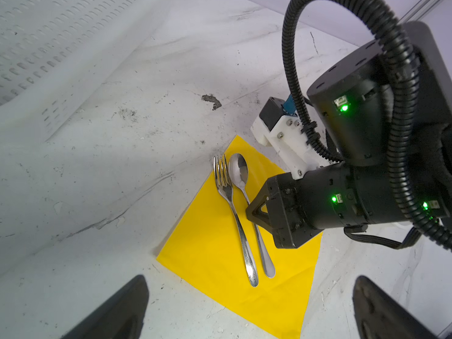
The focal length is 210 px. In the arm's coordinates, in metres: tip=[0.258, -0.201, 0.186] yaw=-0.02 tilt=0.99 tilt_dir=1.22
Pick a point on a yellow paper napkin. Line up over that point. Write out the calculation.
Yellow paper napkin: pixel (200, 254)
Spot straight below the gripper: (184, 283)
Offset right in the image ≈ 0.014 m
Offset up in the image ≈ 0.029 m
Image right, in the arm's axes = (cos(yaw), sin(yaw)) = (cos(-0.02), sin(-0.02)) = (1.000, -0.020)
Image up, in the arm's axes = (-sin(yaw), cos(yaw)) = (0.020, 1.000)
Move = offset right × image right + offset up × image up = 0.014 × (1.000, -0.020) + 0.029 × (0.020, 1.000) = (0.015, 0.029) m
Target = tip + move = (0.258, -0.201) + (0.015, 0.029) = (0.273, -0.172) m
Length of the move = √(0.015² + 0.029²) = 0.033 m
Lined up before moving (within 0.02 m)? 0.033 ≥ 0.02, so no
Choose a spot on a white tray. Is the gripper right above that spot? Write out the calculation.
White tray: pixel (48, 42)
Spot straight below the gripper: (184, 283)
Offset right in the image ≈ -0.194 m
Offset up in the image ≈ 0.246 m
Image right, in the arm's axes = (cos(yaw), sin(yaw)) = (cos(-0.02), sin(-0.02)) = (1.000, -0.020)
Image up, in the arm's axes = (-sin(yaw), cos(yaw)) = (0.020, 1.000)
Move = offset right × image right + offset up × image up = -0.194 × (1.000, -0.020) + 0.246 × (0.020, 1.000) = (-0.189, 0.250) m
Target = tip + move = (0.258, -0.201) + (-0.189, 0.250) = (0.069, 0.049) m
Length of the move = √((-0.189)² + 0.250²) = 0.313 m
Lined up (within 0.02 m)? 0.313 ≥ 0.02, so no
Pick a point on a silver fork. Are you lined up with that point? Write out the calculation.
Silver fork: pixel (220, 165)
Spot straight below the gripper: (184, 283)
Offset right in the image ≈ 0.031 m
Offset up in the image ≈ 0.142 m
Image right, in the arm's axes = (cos(yaw), sin(yaw)) = (cos(-0.02), sin(-0.02)) = (1.000, -0.020)
Image up, in the arm's axes = (-sin(yaw), cos(yaw)) = (0.020, 1.000)
Move = offset right × image right + offset up × image up = 0.031 × (1.000, -0.020) + 0.142 × (0.020, 1.000) = (0.034, 0.141) m
Target = tip + move = (0.258, -0.201) + (0.034, 0.141) = (0.292, -0.060) m
Length of the move = √(0.034² + 0.141²) = 0.145 m
Lined up (within 0.02 m)? 0.145 ≥ 0.02, so no
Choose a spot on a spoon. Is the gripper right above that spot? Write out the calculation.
Spoon: pixel (238, 166)
Spot straight below the gripper: (184, 283)
Offset right in the image ≈ 0.054 m
Offset up in the image ≈ 0.139 m
Image right, in the arm's axes = (cos(yaw), sin(yaw)) = (cos(-0.02), sin(-0.02)) = (1.000, -0.020)
Image up, in the arm's axes = (-sin(yaw), cos(yaw)) = (0.020, 1.000)
Move = offset right × image right + offset up × image up = 0.054 × (1.000, -0.020) + 0.139 × (0.020, 1.000) = (0.057, 0.138) m
Target = tip + move = (0.258, -0.201) + (0.057, 0.138) = (0.315, -0.063) m
Length of the move = √(0.057² + 0.138²) = 0.149 m
Lined up (within 0.02 m)? 0.149 ≥ 0.02, so no
